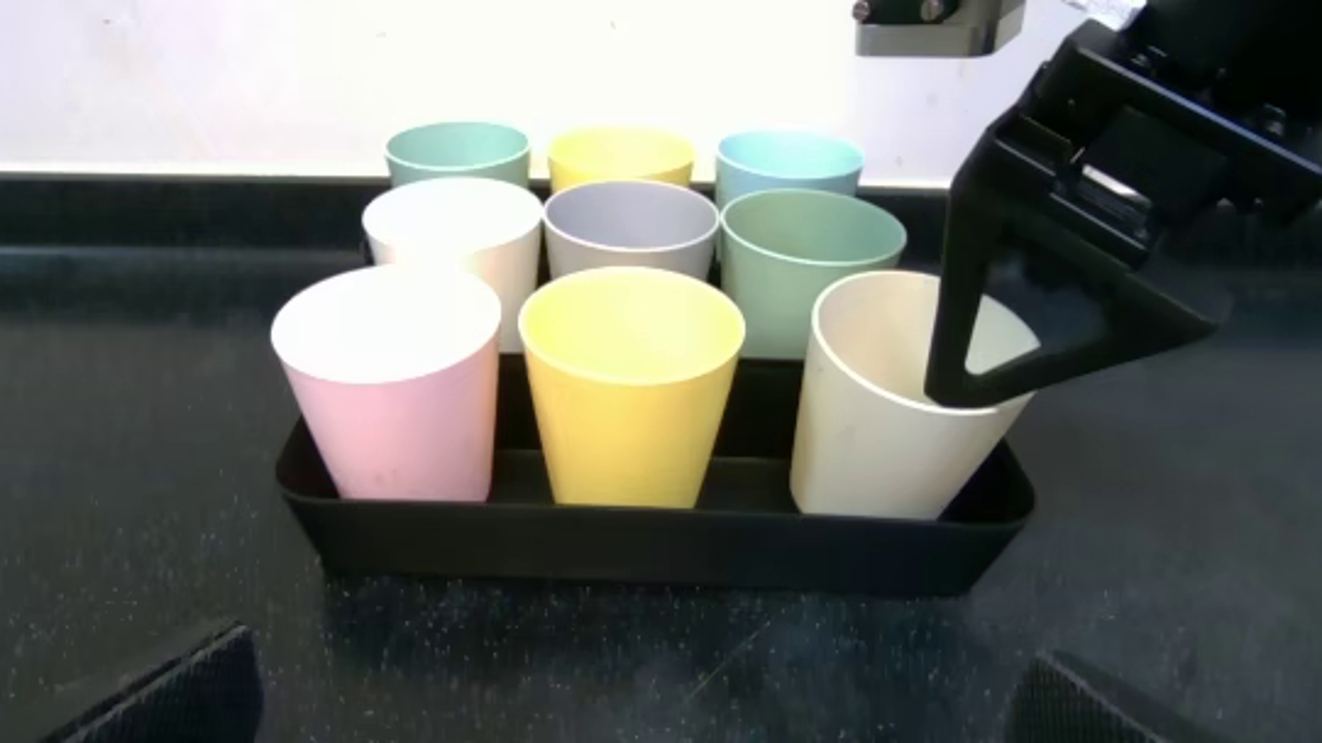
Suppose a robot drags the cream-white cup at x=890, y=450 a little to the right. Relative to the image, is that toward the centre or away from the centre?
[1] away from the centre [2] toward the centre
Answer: 1
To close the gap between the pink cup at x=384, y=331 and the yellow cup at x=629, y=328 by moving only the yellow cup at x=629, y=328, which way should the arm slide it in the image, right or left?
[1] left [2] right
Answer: 1
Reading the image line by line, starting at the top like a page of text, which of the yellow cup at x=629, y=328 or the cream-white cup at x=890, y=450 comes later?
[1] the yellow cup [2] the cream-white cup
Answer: 2
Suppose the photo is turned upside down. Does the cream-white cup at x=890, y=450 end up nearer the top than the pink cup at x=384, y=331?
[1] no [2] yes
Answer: 2
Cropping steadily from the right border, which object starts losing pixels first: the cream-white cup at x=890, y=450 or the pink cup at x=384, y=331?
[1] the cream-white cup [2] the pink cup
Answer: 1
